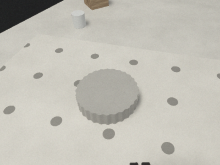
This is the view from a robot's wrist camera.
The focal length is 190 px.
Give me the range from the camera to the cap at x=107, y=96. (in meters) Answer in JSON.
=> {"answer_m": 0.170}
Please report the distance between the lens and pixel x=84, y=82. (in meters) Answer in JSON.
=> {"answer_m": 0.185}
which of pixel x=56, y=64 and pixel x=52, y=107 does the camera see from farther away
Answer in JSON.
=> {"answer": "pixel x=56, y=64"}
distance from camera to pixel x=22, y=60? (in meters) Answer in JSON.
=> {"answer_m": 0.239}
